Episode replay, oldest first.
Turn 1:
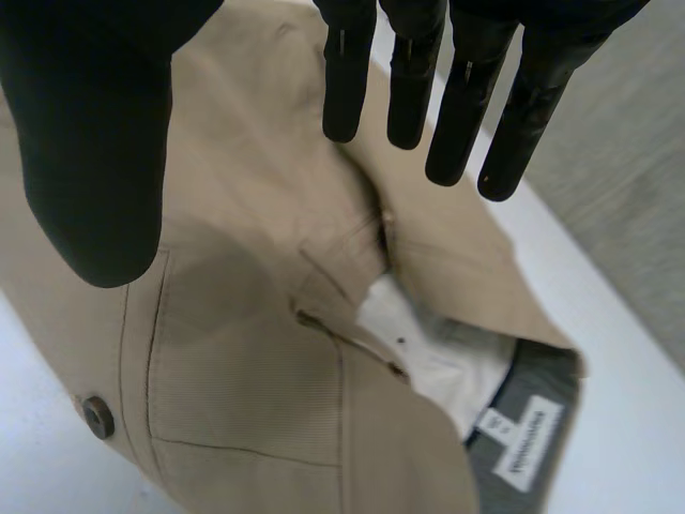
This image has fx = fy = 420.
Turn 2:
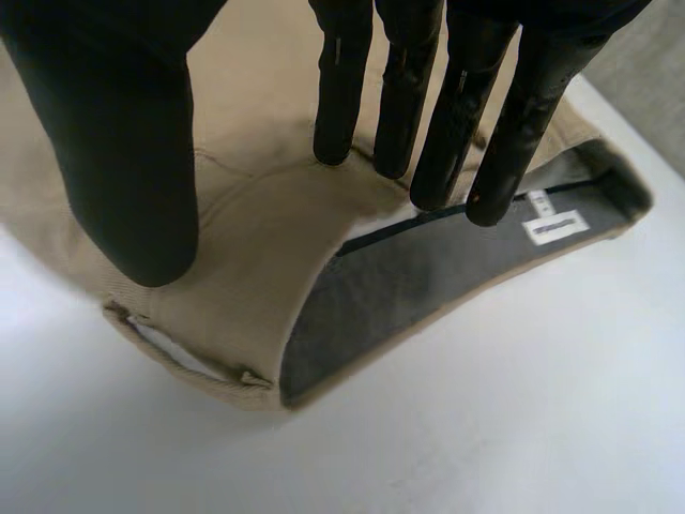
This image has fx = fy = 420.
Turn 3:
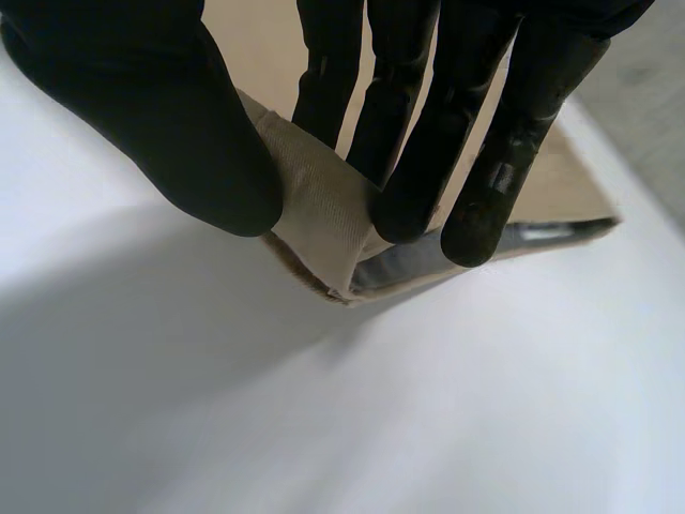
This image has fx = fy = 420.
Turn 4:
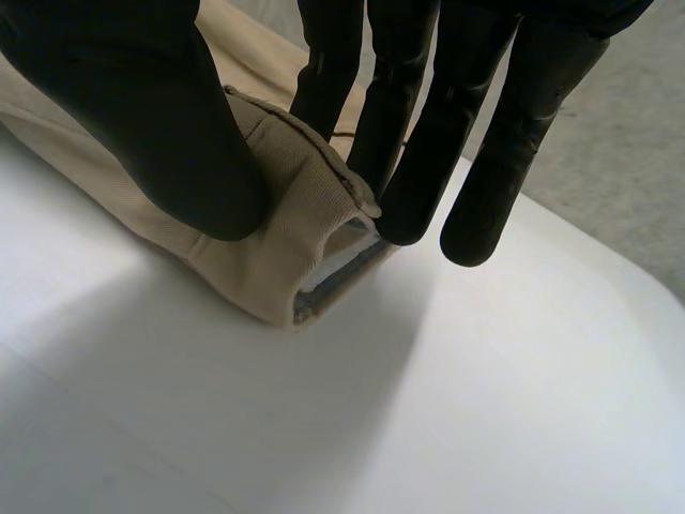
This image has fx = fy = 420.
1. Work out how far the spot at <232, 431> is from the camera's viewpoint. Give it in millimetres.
Approximately 107 millimeters.
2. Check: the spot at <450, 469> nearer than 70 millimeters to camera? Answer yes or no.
No.
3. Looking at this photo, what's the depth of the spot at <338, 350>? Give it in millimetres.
Approximately 148 millimeters.
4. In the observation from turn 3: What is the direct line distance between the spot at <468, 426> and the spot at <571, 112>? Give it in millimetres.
Approximately 497 millimeters.
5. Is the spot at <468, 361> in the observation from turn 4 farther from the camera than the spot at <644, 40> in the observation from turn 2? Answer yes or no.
No.
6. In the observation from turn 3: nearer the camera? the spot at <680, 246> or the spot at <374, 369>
The spot at <374, 369>.
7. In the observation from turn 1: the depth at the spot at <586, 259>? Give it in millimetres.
Approximately 606 millimeters.
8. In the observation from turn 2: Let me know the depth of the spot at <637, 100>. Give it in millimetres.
Approximately 532 millimeters.
